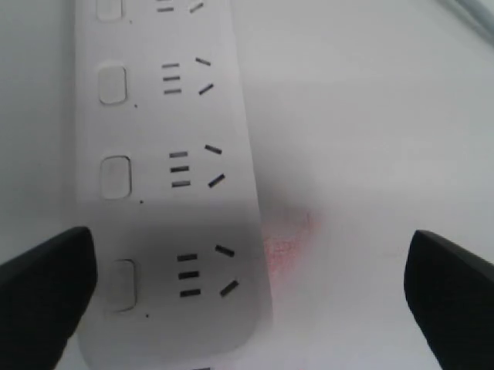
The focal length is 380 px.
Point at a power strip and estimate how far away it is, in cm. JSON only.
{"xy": [201, 232], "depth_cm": 15.2}
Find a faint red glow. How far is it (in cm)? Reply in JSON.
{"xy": [285, 243], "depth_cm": 18.2}
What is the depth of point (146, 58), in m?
0.172
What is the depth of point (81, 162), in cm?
15.9
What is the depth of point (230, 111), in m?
0.167
